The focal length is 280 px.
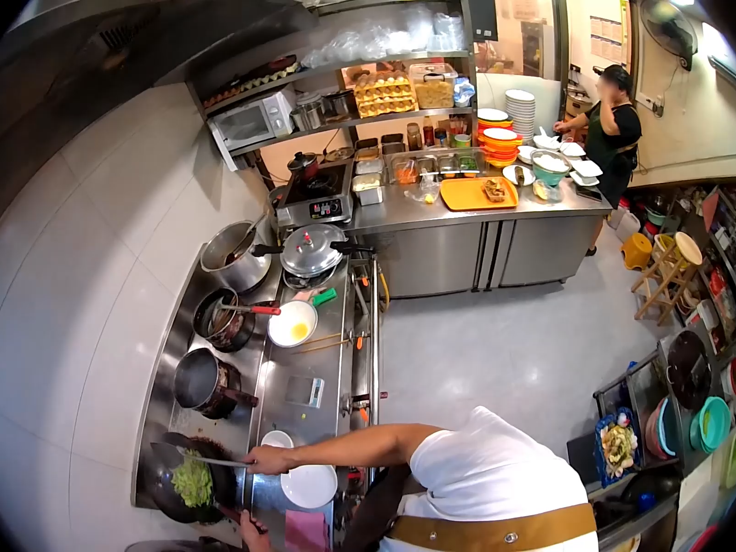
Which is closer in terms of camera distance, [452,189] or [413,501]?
[413,501]

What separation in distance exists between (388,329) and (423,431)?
1.502 meters

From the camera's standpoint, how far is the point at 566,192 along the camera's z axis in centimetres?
121.8

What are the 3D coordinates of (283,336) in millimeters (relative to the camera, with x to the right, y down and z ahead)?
(-308, 221, 984)

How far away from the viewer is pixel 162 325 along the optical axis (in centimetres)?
94.0

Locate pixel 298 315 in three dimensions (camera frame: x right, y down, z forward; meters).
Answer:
(-0.257, 0.146, 1.016)

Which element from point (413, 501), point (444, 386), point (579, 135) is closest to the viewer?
point (413, 501)

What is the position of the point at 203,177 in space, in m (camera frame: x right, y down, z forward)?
(-0.885, -0.534, 1.275)

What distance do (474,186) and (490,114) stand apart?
1.696ft

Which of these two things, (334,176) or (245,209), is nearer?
(334,176)

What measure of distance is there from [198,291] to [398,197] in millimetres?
1114

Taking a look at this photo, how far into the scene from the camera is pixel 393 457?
0.402 m

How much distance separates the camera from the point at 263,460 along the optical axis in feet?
1.507

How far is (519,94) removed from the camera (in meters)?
1.252

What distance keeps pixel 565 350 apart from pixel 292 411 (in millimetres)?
1628

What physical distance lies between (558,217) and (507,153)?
0.455 meters

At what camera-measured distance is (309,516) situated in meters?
0.625

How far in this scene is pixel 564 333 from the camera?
152.7 centimetres

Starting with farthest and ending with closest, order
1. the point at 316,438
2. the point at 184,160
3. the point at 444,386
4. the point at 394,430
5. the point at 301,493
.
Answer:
1. the point at 444,386
2. the point at 184,160
3. the point at 316,438
4. the point at 301,493
5. the point at 394,430

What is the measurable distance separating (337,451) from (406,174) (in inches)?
54.60

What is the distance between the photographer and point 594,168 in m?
1.149

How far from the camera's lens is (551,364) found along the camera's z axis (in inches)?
56.26

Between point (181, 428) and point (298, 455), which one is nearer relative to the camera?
point (298, 455)
